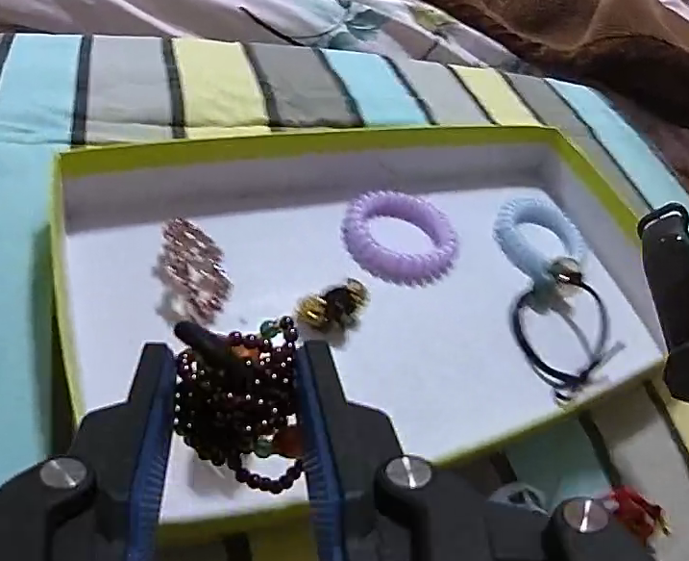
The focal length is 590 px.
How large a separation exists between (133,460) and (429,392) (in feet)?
0.505

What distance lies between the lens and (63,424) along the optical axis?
6.84 inches

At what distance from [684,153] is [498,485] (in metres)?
0.630

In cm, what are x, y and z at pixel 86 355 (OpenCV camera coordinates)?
(-8.9, 2.8, 19.2)

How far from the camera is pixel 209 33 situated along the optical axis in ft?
1.594

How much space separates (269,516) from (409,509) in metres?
0.090

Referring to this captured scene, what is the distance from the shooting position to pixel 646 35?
21.08 inches

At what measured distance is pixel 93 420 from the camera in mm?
94

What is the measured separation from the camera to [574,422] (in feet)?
0.777

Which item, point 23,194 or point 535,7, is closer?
point 23,194

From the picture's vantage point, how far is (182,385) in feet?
0.406

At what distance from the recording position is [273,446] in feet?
0.413

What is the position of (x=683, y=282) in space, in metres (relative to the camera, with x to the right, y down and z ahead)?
(0.111, 0.004, 0.169)

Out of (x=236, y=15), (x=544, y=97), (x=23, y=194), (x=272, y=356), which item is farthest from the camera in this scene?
(x=236, y=15)

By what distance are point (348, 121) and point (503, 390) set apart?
0.567 ft

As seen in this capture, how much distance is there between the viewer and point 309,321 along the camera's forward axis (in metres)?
0.224

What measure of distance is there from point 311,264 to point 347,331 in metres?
0.035

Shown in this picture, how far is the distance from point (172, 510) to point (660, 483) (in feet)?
0.669

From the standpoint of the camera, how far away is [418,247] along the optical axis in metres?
0.275

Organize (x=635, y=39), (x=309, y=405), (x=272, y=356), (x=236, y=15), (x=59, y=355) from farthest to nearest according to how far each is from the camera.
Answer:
(x=635, y=39) > (x=236, y=15) > (x=59, y=355) > (x=272, y=356) > (x=309, y=405)

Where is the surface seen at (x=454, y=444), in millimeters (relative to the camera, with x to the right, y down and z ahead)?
(42, 61, 213)

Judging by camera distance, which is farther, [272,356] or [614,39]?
[614,39]
